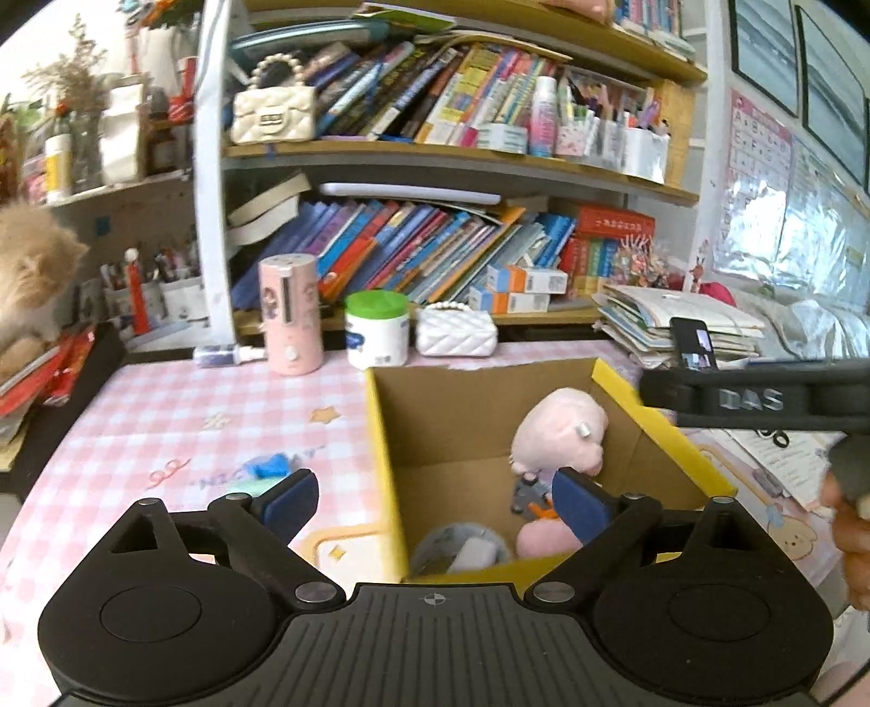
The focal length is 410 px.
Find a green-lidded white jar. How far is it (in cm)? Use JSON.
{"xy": [378, 332], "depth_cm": 56.4}
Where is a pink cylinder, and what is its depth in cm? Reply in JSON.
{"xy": [288, 315], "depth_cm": 52.6}
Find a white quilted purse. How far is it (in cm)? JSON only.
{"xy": [455, 335], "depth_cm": 62.9}
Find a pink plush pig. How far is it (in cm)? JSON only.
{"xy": [559, 435], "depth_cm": 34.1}
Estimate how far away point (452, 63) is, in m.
0.556
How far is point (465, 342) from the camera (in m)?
0.636
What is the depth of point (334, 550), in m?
0.319
